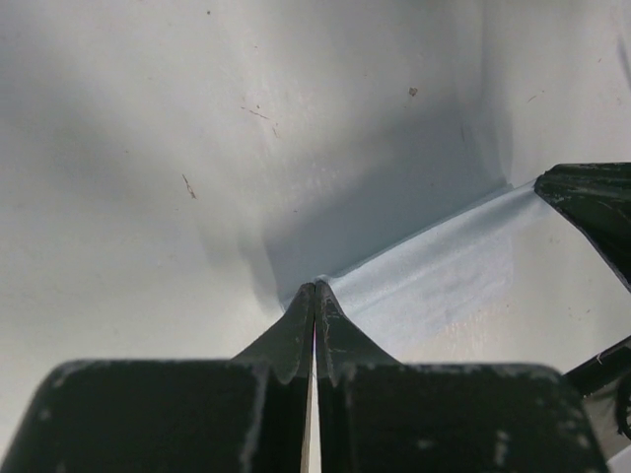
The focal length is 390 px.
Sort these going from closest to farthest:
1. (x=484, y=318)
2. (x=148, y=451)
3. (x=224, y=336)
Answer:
(x=148, y=451), (x=224, y=336), (x=484, y=318)

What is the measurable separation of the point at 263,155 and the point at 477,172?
0.378 ft

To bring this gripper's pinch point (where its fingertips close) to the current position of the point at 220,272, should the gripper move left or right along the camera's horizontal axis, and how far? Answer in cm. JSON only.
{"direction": "left", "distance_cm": 4.1}

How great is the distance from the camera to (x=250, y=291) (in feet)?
0.57

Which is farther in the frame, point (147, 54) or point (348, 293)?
point (348, 293)

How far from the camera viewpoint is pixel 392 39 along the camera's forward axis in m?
0.16

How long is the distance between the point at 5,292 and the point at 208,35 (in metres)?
0.12

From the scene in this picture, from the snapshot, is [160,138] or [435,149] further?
[435,149]

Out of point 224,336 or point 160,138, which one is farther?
point 224,336

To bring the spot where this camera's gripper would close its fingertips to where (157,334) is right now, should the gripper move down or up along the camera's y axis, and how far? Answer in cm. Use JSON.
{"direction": "down", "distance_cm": 2.3}

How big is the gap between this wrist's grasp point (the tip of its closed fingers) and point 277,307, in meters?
0.04

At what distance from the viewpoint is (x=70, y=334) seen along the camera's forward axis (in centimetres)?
15.1

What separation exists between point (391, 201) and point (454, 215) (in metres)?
0.04

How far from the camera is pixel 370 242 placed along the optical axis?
191mm

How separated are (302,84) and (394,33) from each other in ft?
0.15

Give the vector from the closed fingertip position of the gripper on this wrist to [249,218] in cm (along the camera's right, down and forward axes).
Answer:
(-2.7, -2.7, 1.3)

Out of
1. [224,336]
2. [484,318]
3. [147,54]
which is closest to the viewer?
[147,54]

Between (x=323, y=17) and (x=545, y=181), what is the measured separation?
11.7 cm

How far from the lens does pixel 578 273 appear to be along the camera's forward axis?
27.0 cm

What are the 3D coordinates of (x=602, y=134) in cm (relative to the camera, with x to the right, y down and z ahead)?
(17.0, -6.3, 22.9)

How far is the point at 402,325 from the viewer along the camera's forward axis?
220mm

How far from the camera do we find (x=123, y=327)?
158 mm

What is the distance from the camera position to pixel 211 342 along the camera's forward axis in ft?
0.58

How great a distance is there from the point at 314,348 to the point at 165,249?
3.54 inches

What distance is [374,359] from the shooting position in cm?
8.0

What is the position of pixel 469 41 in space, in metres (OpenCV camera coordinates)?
(0.068, -0.090, 0.173)

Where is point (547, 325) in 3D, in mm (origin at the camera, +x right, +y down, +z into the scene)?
(167, 63, 278)
